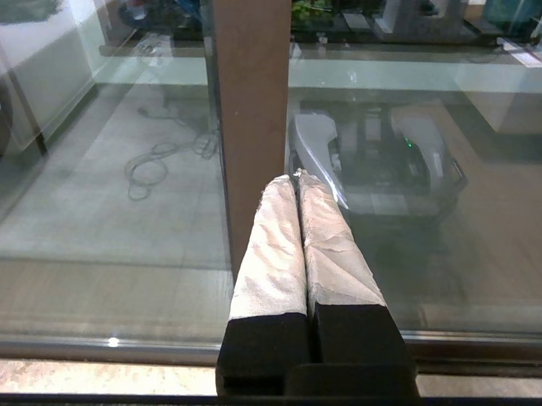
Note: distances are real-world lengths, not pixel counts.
Measured point to point, point (252, 26) and point (270, 25) are 0.3 inches apart.
The camera's distance to point (252, 26) comes out to 4.8 inches.
Relative to the camera, point (270, 25) sits at a depth of 4.7 inches.
Measured from the camera, point (262, 119) is 5.7 inches away.
The photo places point (259, 144) at a depth of 6.1 inches.
In this image, the depth of point (235, 85) is roughly 5.3 inches.
